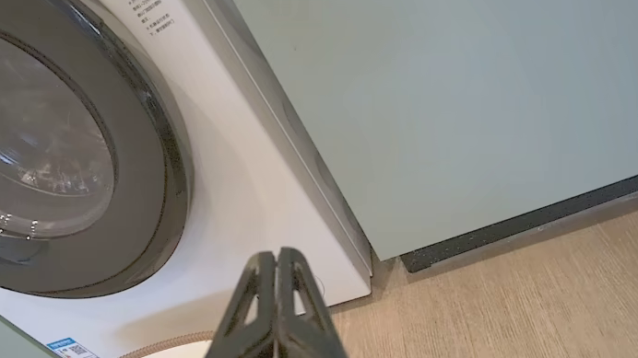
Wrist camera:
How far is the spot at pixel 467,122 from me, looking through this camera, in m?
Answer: 0.538m or so.
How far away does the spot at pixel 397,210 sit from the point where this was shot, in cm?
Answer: Depth: 61.2cm.
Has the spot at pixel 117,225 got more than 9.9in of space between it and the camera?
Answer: Yes.
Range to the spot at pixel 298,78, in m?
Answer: I'd estimate 0.494m.
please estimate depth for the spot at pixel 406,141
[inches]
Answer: Somewhere near 21.5in.
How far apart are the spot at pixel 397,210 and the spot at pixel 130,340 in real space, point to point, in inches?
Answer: Approximately 21.4in.
